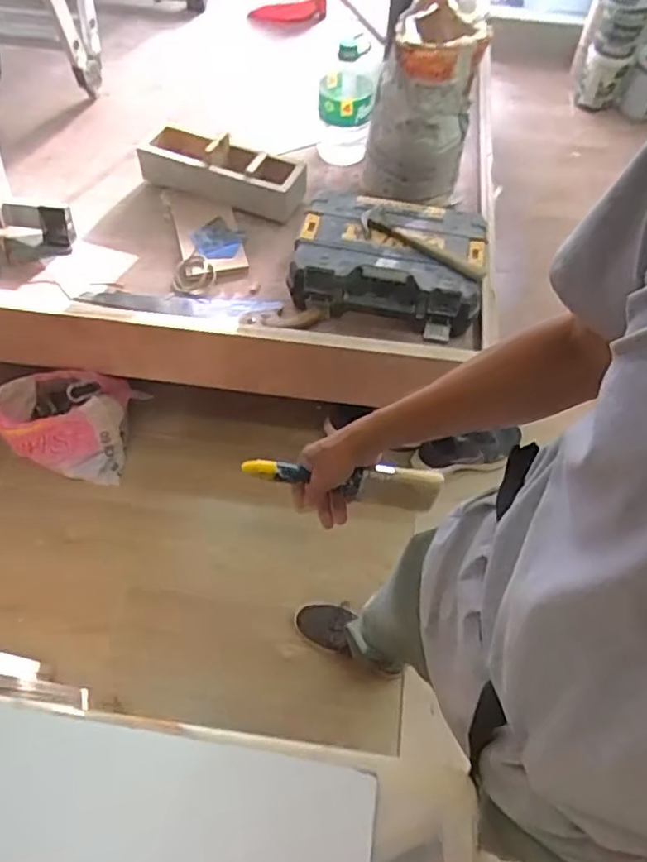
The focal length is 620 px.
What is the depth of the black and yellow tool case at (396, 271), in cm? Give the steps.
Edges: (292, 252), (482, 284)
Actual size parallel to the image plane ~ 41.7 cm
Size in pixels = sqrt((482 - 292)**2 + (284 - 252)**2) = 193 px
Distance from the camera = focal length * actual size / size in pixels = 620 * 41.7 / 193 = 134.0 cm
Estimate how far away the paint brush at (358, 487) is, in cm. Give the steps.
Edges: (241, 468), (439, 492)
Actual size parallel to the image plane ~ 22.7 cm
Size in pixels = sqrt((439 - 241)**2 + (492 - 468)**2) = 199 px
Distance from the camera = focal length * actual size / size in pixels = 620 * 22.7 / 199 = 70.7 cm
